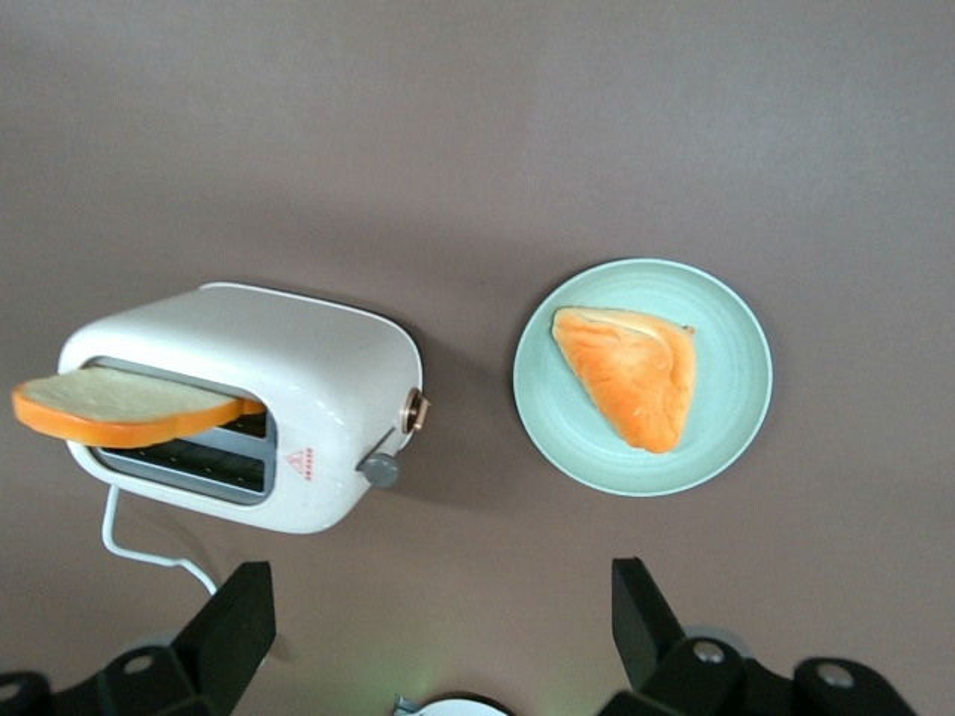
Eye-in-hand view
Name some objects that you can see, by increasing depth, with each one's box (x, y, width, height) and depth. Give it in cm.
- bread slice: [12, 367, 252, 82]; 32.4 cm
- white toaster: [58, 283, 370, 250]; 37.5 cm
- bread slice: [552, 307, 145, 146]; 43.2 cm
- light green plate: [513, 260, 258, 237]; 45.9 cm

